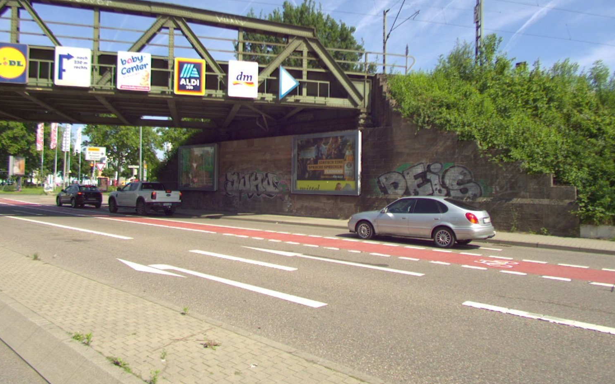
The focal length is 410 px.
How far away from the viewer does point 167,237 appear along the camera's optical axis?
42.0ft

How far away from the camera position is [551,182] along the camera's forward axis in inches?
548

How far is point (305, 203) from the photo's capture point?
2033cm

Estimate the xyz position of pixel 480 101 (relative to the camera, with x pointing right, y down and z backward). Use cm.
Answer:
(744, -380, -1791)

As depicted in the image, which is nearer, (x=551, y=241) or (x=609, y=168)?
(x=551, y=241)

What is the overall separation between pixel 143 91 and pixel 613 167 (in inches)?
666

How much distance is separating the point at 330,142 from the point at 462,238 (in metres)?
9.19

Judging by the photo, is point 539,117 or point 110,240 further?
point 539,117

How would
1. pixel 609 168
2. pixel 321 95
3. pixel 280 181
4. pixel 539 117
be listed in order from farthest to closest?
pixel 280 181
pixel 321 95
pixel 539 117
pixel 609 168

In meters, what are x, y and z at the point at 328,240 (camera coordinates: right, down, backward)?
(0.64, 1.47, -13.02)

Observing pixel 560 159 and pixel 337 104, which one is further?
pixel 337 104

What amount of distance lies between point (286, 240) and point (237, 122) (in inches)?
553

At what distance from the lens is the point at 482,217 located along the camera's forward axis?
10.8 m

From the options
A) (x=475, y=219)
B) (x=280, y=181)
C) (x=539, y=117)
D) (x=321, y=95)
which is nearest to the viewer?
(x=475, y=219)

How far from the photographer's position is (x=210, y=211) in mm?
25018

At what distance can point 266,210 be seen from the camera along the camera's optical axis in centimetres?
2199

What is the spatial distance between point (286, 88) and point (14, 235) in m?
11.2

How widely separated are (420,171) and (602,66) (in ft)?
38.4

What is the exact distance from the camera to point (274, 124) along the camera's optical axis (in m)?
23.5

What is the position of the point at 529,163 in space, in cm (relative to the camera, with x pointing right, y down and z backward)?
(769, -98, -1465)

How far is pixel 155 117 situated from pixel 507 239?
1894cm

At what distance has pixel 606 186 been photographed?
1314 cm

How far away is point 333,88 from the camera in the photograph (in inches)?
770
